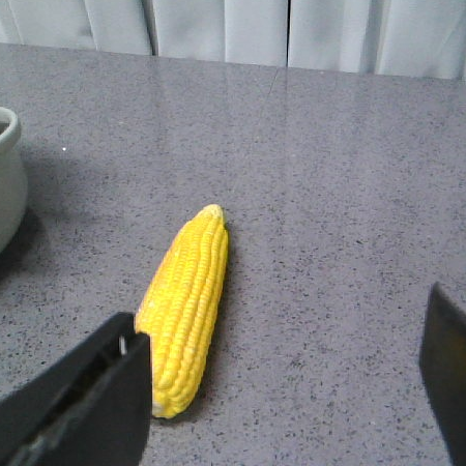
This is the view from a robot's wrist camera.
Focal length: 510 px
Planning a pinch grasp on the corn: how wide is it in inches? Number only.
1.9
